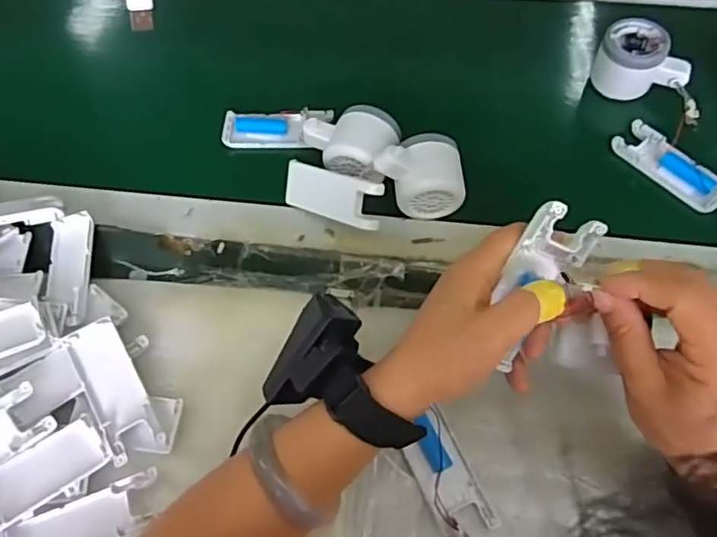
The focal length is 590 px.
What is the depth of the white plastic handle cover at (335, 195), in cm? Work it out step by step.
Edge pixels: (288, 168), (383, 194)
Physical size ≈ 8.4 cm
Size in the image = √((383 − 288)² + (194 − 168)²) = 98 px
Distance from the camera = focal length × physical size / size in the image = 590 × 8.4 / 98 = 50.6 cm
